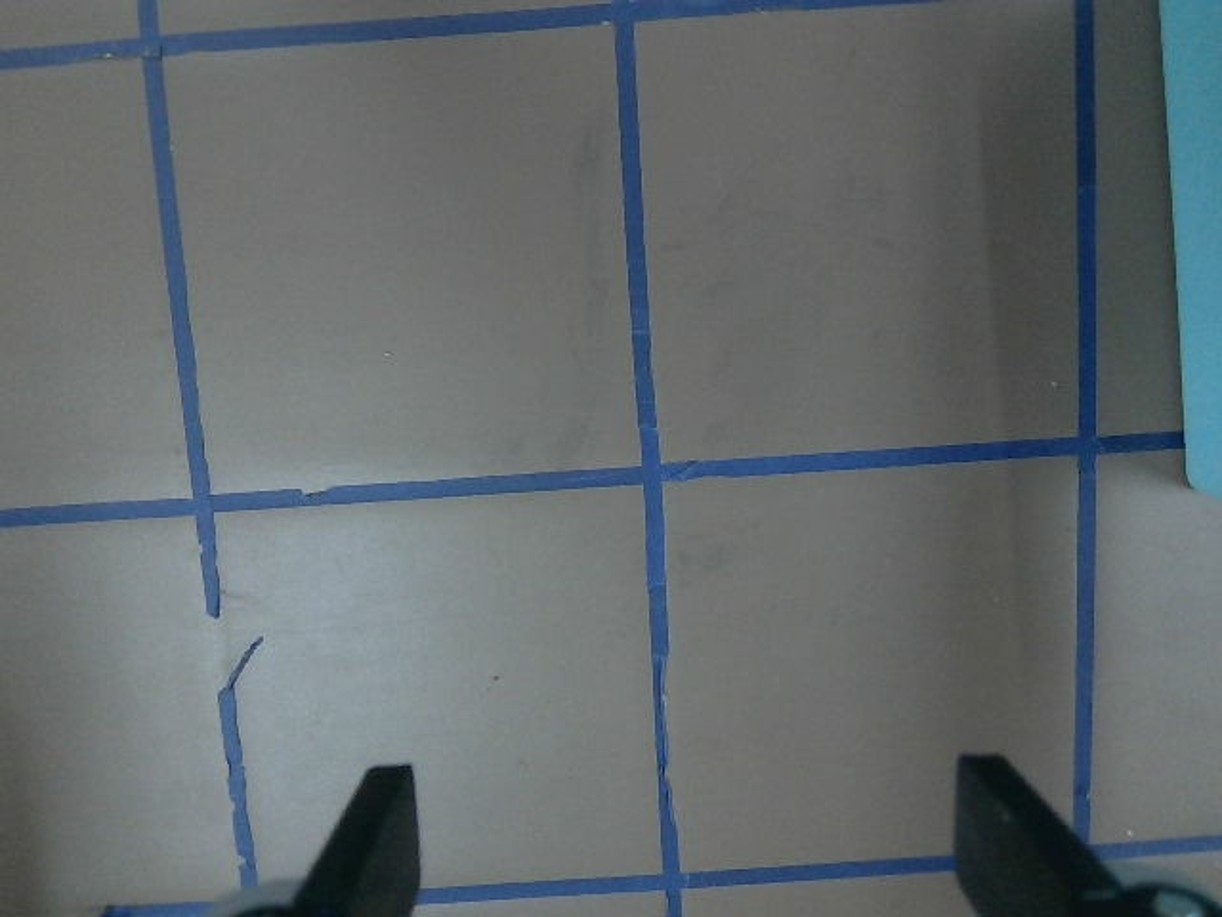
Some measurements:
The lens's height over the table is 18.8 inches.
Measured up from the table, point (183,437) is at 0.0 inches.
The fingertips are 12.9 inches off the table.
